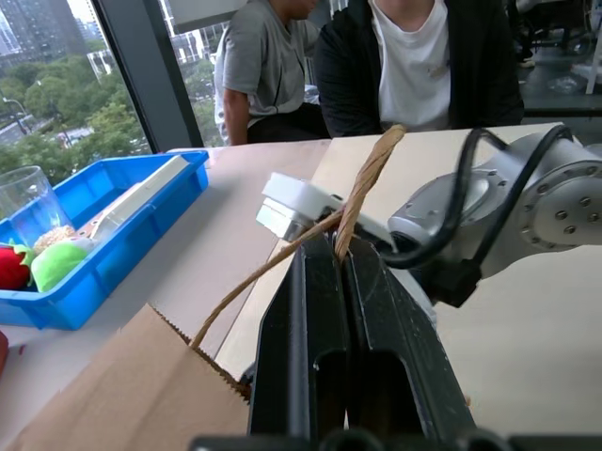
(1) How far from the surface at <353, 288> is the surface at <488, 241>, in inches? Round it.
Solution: Around 6 in.
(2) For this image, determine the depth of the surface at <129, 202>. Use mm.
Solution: The surface at <129, 202> sits about 461 mm away.
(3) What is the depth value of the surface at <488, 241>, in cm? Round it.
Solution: I'd estimate 20 cm.
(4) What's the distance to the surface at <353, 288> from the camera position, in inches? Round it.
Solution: That's 3 in.
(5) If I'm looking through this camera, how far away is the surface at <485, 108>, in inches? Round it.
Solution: About 35 in from the camera.
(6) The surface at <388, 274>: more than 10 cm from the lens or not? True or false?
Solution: false
